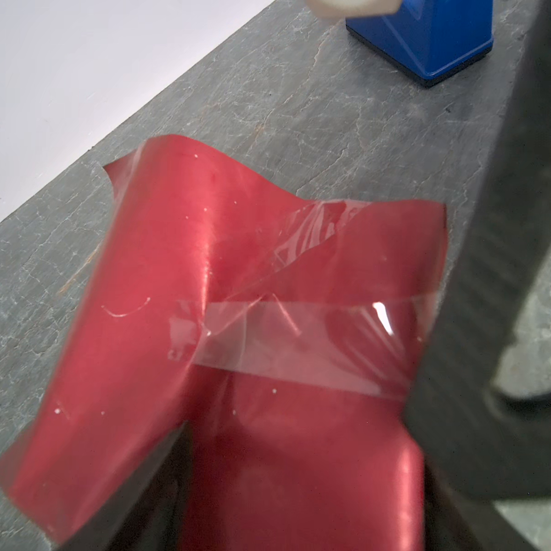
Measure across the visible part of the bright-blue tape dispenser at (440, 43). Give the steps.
Real span: about 11.5 cm
Opposite edges: (364, 43), (492, 43)
Span in pixels = 492 - 364 = 128 px
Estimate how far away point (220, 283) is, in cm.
12.3
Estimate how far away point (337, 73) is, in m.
0.311
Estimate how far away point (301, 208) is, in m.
0.129
